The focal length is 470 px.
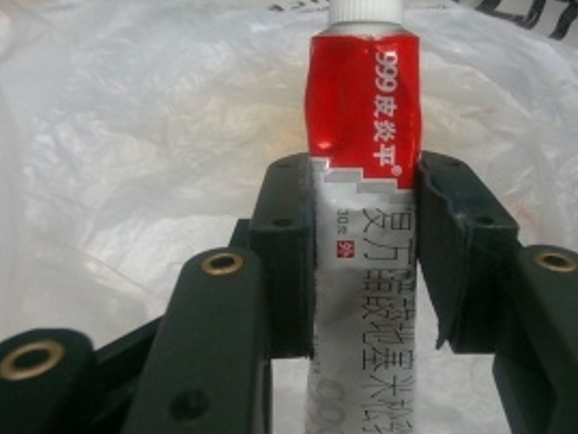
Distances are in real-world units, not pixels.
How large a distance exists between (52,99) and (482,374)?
0.28 meters

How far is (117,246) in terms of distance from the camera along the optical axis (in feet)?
0.76

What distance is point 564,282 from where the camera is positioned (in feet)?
0.21

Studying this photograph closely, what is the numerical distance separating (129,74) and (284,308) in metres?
0.27

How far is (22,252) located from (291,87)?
0.18 meters

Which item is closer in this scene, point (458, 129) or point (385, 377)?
point (385, 377)

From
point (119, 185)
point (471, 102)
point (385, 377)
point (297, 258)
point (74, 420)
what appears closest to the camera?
point (74, 420)

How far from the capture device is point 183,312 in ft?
0.22

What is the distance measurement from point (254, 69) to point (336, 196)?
0.24 metres

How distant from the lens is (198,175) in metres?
0.26

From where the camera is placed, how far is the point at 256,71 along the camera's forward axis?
0.32 meters

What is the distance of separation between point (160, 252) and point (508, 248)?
7.18 inches

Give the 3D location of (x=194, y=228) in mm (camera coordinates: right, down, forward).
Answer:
(-46, 6, 236)

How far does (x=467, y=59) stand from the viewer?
31.3cm

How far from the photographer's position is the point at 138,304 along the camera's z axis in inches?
8.35

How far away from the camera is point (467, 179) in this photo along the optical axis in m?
0.09

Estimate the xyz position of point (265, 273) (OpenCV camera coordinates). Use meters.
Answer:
(-0.004, 0.010, 0.079)

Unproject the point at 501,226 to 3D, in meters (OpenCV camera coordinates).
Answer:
(0.035, 0.002, 0.073)

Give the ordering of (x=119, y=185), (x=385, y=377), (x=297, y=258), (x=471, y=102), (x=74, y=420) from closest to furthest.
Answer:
(x=74, y=420) → (x=297, y=258) → (x=385, y=377) → (x=119, y=185) → (x=471, y=102)

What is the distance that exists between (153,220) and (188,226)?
1.8 centimetres

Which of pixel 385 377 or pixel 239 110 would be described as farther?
pixel 239 110

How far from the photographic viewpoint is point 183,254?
0.23m
